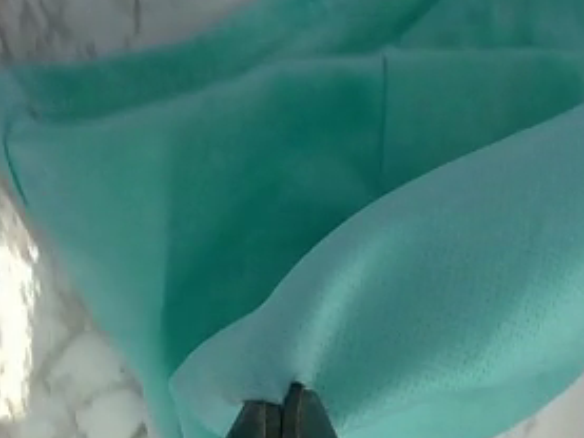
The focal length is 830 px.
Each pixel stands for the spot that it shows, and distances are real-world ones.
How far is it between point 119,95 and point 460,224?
0.101 meters

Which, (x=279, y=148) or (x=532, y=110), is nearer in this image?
(x=279, y=148)

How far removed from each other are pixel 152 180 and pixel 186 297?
39 millimetres

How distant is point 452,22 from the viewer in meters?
0.276

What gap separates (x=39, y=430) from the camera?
249 millimetres

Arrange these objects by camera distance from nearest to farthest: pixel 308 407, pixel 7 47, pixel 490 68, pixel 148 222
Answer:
pixel 308 407 < pixel 7 47 < pixel 148 222 < pixel 490 68

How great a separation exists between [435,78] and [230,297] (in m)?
0.097

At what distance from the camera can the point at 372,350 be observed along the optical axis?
0.164 m

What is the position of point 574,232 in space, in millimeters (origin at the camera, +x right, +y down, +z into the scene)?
(62, 3, 183)

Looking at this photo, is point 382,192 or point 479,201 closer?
point 479,201

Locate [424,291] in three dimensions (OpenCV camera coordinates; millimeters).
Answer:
(28, 15, 172)

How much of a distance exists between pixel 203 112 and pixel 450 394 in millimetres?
108

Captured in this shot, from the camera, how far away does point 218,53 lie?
23.9 cm

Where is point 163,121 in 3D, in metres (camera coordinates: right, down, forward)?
(-0.035, -0.026, 0.230)

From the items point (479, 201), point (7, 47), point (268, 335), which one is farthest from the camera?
point (7, 47)

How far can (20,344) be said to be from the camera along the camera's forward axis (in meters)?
0.236

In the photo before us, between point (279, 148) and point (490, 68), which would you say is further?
point (490, 68)

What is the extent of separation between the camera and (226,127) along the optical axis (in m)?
0.241

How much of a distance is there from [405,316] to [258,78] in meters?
0.101

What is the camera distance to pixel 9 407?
0.241 meters

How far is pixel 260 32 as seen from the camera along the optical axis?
0.244 metres

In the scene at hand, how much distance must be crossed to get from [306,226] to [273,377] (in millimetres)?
118

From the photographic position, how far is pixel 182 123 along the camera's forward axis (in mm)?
233
